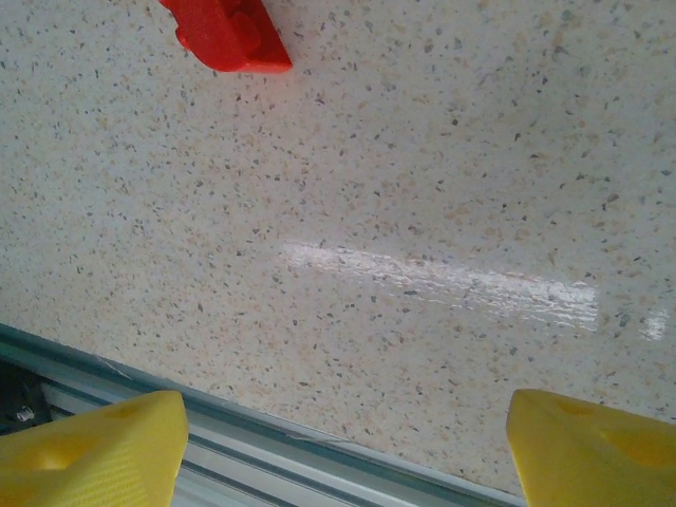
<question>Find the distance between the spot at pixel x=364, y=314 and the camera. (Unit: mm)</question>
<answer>about 194 mm</answer>
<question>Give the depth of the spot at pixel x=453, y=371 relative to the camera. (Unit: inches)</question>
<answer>about 7.3 in</answer>
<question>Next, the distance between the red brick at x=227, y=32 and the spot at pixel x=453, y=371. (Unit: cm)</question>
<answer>about 16.2 cm</answer>
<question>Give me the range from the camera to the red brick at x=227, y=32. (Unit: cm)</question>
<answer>about 13.9 cm</answer>
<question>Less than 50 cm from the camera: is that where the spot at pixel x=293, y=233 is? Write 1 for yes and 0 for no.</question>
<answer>1</answer>
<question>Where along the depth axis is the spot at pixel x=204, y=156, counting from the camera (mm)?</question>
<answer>about 199 mm</answer>
